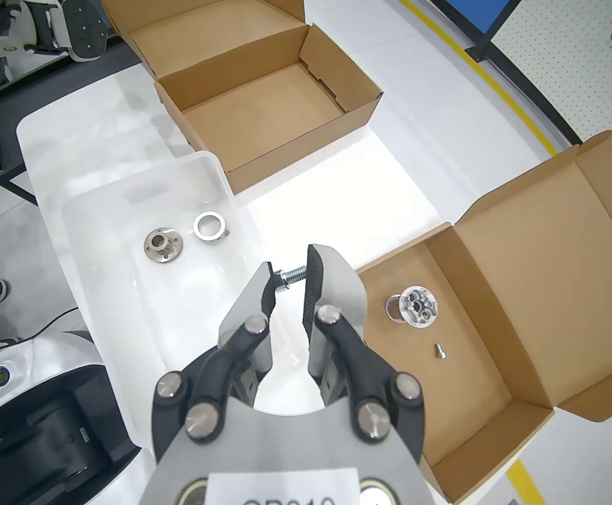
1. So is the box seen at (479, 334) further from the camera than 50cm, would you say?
Nope
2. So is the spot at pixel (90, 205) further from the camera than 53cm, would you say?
Nope
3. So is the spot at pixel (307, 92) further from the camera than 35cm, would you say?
Yep
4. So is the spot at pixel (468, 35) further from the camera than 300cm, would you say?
Nope
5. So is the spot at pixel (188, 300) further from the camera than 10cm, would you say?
Yep
